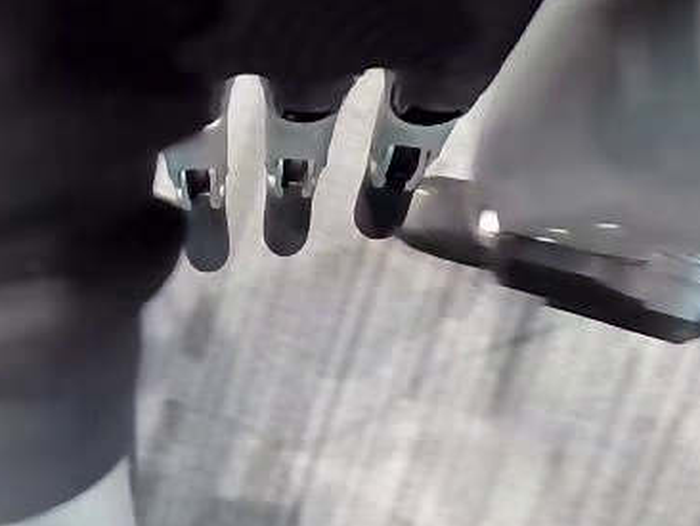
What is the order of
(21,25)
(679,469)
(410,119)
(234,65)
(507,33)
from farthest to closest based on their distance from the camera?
(679,469)
(410,119)
(507,33)
(234,65)
(21,25)

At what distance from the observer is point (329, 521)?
56.1 cm

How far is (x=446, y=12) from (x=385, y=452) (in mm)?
534

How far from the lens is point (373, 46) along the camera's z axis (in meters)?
0.081

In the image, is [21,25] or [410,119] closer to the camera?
[21,25]

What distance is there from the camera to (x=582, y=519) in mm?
549

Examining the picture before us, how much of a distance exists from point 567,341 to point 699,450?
0.142 metres

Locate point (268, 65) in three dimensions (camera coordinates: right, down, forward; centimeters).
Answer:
(-1.1, -2.6, 7.7)

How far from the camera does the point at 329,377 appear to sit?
58.0cm

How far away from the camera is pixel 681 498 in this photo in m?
0.550

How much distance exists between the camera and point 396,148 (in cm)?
14.1

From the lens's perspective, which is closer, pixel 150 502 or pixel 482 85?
pixel 482 85

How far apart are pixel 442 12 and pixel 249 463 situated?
561 mm

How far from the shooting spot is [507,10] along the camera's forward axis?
3.30 inches

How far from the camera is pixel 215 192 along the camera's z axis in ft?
0.482

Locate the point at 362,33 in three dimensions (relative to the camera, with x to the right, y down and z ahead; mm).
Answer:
(1, -29, 78)

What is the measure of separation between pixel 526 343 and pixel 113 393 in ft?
1.817

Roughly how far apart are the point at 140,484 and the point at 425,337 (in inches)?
13.32

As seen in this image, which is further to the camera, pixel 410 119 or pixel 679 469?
pixel 679 469

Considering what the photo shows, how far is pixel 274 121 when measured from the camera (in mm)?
138

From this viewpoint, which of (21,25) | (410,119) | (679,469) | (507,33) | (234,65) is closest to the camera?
(21,25)

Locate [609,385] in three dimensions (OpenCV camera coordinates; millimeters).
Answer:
(232, 114, 565)

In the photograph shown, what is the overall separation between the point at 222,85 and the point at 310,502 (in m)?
0.559
